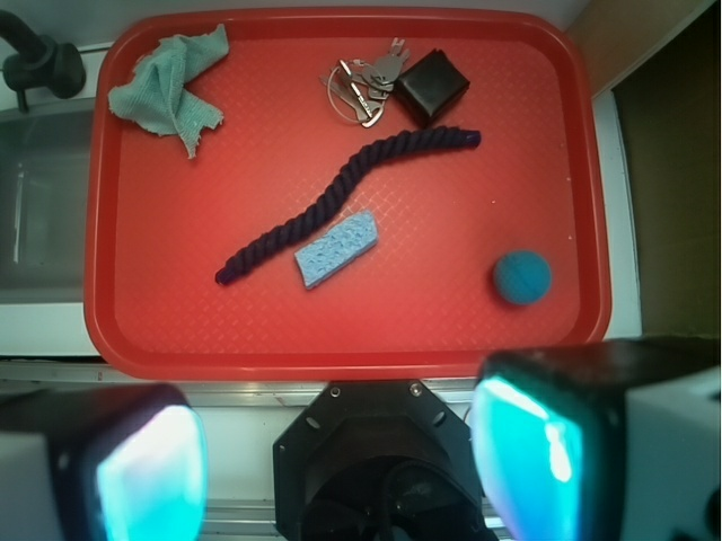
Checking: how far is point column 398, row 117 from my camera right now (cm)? Maybe 29.1 cm.
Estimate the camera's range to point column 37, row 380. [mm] About 286 mm.
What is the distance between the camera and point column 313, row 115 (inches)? 11.6 in.
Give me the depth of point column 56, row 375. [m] The depth is 0.287 m.
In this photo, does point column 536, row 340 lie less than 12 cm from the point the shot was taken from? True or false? false
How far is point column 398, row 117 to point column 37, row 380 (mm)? I get 363 mm.
